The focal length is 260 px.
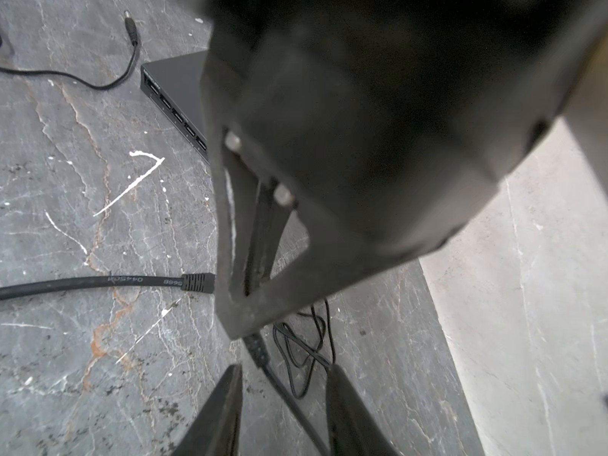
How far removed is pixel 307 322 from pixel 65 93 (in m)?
0.26

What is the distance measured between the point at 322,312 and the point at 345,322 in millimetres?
33

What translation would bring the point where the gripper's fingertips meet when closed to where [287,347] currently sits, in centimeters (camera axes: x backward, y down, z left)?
(-12.4, 4.5, 0.7)

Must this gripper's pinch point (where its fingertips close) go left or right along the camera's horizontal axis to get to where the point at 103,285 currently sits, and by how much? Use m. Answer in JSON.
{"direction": "left", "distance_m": 0.111}

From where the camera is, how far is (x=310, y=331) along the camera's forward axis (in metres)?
0.24

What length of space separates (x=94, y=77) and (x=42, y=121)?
58 millimetres

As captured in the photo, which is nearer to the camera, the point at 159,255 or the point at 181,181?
the point at 159,255

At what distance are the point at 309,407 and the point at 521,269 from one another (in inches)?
12.88

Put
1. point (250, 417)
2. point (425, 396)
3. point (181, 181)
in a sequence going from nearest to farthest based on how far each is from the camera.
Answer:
point (250, 417) < point (181, 181) < point (425, 396)

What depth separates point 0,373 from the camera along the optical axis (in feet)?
0.38

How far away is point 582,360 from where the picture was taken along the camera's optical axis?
31.3 cm

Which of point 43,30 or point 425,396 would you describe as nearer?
point 43,30

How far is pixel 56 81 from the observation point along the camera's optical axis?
0.582ft

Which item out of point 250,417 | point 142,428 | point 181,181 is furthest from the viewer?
point 181,181

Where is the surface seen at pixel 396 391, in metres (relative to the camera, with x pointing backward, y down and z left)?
(-0.281, 0.165, -0.098)

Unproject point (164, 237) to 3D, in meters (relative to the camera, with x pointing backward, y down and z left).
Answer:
(-0.187, 0.007, 0.106)

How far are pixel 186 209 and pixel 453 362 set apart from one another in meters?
0.39

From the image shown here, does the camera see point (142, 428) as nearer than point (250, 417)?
Yes

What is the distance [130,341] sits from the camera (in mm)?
152

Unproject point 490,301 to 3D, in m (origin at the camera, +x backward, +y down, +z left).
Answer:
(-0.376, 0.097, -0.259)

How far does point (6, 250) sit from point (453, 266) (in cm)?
49.0

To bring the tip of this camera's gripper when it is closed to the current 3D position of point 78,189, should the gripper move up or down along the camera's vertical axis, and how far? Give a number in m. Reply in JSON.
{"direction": "up", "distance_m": 0.075}

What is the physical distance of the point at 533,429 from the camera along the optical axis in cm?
33.7

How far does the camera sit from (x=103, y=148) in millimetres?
182

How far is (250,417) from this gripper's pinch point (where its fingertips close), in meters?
0.12

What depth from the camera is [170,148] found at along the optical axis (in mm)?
216

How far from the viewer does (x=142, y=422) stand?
0.467 feet
